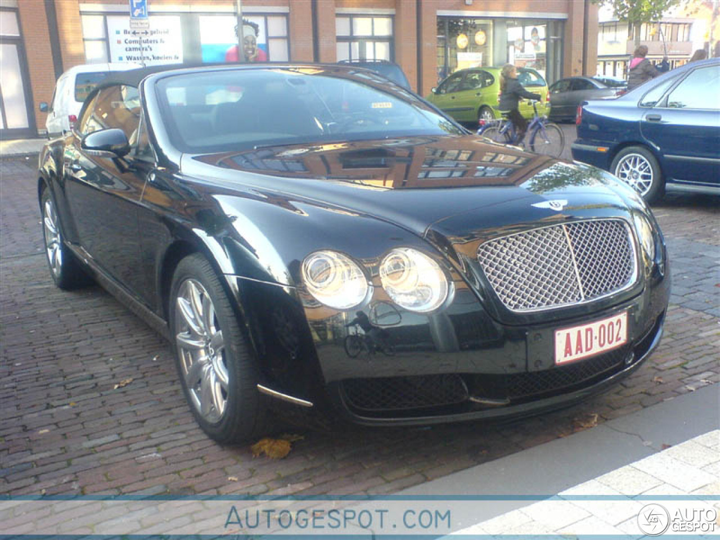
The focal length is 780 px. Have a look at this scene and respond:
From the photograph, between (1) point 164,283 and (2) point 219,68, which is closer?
(1) point 164,283

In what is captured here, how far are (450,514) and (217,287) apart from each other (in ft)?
3.96

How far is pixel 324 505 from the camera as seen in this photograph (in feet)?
9.13

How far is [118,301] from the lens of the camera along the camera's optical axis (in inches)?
196

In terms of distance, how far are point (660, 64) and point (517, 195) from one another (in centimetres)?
2273

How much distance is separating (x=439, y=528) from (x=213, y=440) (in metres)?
1.16

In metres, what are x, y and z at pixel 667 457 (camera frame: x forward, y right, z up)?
(3.00, 1.18, -0.72)

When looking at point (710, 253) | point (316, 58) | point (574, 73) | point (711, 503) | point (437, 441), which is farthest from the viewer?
point (574, 73)

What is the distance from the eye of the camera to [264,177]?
10.8ft

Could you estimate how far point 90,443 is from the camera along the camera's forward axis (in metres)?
3.38

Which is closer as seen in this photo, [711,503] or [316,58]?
[711,503]

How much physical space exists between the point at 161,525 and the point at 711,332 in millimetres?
3250

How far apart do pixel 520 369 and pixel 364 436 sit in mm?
707

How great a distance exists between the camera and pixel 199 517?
2.73m

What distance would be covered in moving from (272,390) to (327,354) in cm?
32

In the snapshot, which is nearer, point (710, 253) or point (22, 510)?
point (22, 510)

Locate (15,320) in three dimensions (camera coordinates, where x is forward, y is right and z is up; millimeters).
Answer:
(5246, -2311, -342)

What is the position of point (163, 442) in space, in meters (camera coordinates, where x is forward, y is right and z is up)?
(3.36, -0.84, -0.74)

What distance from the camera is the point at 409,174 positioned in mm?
3240

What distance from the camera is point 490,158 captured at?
3.60 metres

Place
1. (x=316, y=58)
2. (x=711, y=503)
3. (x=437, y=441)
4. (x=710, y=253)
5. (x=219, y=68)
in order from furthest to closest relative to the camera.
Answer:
(x=316, y=58) > (x=710, y=253) > (x=219, y=68) > (x=437, y=441) > (x=711, y=503)

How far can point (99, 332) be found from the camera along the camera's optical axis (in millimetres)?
4922

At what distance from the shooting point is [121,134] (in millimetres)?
4078
